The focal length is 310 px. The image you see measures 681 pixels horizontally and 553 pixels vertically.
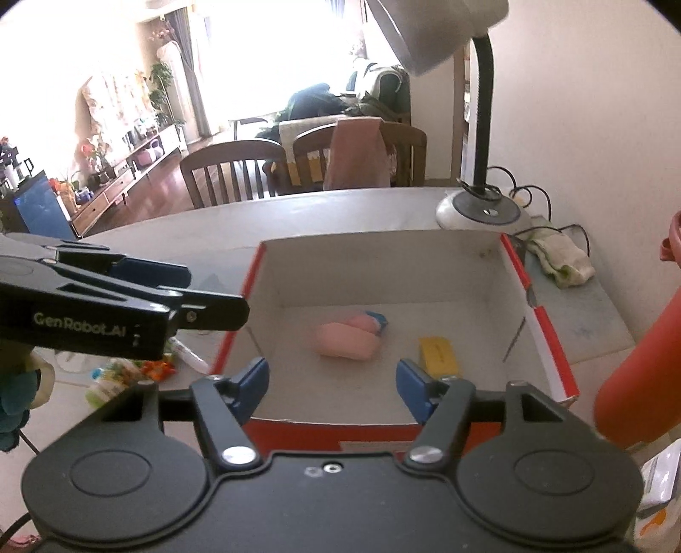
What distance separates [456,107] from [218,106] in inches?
147.72

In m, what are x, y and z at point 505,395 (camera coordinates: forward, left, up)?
(0.078, -0.050, -0.030)

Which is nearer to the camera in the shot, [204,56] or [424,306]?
[424,306]

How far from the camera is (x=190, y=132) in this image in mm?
3945

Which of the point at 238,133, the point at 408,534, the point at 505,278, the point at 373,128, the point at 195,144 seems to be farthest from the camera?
the point at 195,144

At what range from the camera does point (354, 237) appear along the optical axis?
1.114 ft

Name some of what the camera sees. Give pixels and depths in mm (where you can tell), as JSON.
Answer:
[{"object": "tall red bottle", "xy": [639, 374]}, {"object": "small yellow box", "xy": [439, 355], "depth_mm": 282}, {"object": "pink boat-shaped dish", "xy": [347, 338], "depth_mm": 321}, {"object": "crumpled cloth", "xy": [562, 260], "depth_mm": 398}]

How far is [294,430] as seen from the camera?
0.634 ft

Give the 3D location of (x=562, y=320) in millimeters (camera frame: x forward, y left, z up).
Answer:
(338, -301, -40)

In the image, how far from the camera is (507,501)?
0.130 ft

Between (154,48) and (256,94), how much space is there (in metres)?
1.782

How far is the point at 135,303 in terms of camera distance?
0.087 metres

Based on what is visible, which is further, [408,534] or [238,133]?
[238,133]

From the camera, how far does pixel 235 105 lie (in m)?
3.988

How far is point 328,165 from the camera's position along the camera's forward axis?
3.348 feet

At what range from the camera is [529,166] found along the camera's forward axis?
62.0cm

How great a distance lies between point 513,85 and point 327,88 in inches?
75.98

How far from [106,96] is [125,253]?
3.373m
